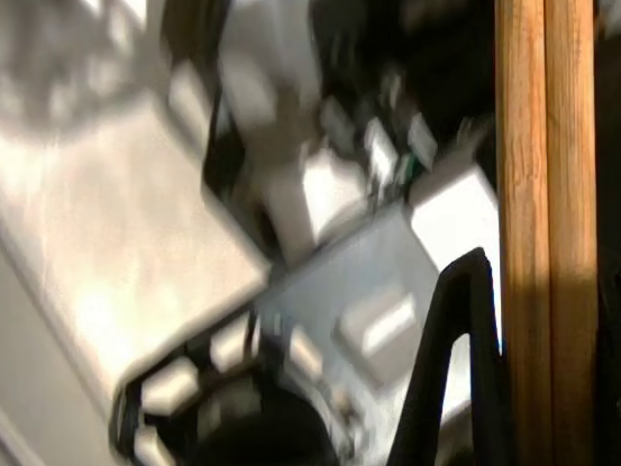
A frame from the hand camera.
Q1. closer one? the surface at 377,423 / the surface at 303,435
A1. The surface at 303,435.

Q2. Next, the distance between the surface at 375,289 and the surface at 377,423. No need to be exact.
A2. About 9 cm.

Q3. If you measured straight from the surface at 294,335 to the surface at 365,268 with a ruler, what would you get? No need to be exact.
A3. About 6 cm.

